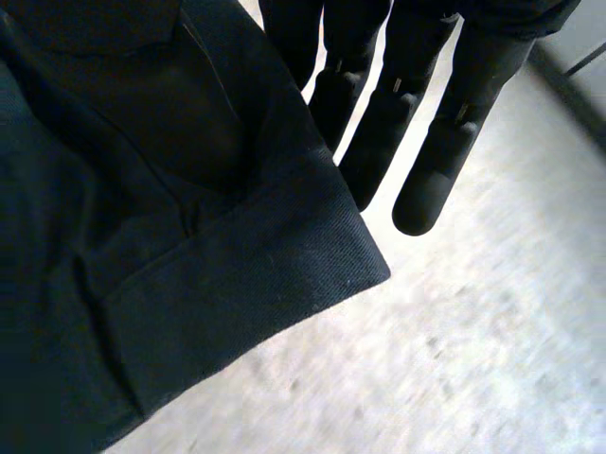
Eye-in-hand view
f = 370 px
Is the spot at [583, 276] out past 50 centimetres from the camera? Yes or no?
yes
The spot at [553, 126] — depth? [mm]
1084 millimetres
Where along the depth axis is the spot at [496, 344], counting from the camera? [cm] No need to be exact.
70 centimetres
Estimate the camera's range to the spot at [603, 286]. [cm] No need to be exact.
89 centimetres
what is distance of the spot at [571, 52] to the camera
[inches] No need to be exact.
43 inches
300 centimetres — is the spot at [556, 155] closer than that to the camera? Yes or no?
yes
